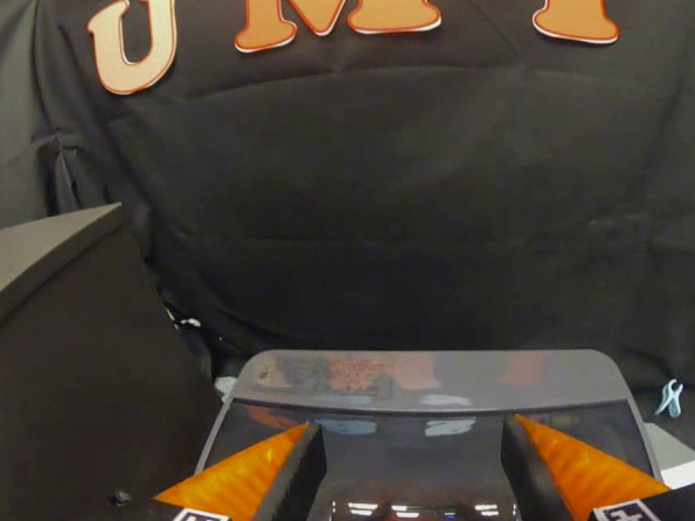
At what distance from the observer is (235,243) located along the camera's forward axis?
2.826ft

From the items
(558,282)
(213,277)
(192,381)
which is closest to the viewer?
(192,381)

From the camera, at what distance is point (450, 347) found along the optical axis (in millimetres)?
890

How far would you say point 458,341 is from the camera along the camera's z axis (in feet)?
2.865

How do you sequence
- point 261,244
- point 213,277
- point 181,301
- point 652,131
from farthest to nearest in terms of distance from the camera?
point 181,301 → point 213,277 → point 261,244 → point 652,131

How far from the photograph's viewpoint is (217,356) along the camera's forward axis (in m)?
1.297

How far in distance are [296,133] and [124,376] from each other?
556 millimetres

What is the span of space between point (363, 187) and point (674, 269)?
0.726 meters

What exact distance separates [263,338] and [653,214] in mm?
1087

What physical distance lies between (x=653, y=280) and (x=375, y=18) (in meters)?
0.853

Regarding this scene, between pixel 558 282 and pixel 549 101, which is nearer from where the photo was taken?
pixel 549 101

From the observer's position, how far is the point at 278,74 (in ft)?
1.952

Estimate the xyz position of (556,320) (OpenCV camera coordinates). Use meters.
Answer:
(0.484, 0.162, 0.773)

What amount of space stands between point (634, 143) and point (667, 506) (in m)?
0.709

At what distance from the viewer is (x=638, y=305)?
27.43 inches

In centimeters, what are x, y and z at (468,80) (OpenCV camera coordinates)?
(18.6, -34.5, 53.0)

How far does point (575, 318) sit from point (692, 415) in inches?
27.06

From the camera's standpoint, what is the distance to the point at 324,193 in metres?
0.720

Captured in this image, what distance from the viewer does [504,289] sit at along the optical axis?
0.752 metres

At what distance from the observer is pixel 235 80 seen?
2.020 feet

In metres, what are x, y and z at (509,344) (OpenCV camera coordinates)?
(0.393, 0.237, 0.841)

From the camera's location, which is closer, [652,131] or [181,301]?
[652,131]

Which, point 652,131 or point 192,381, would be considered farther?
point 652,131
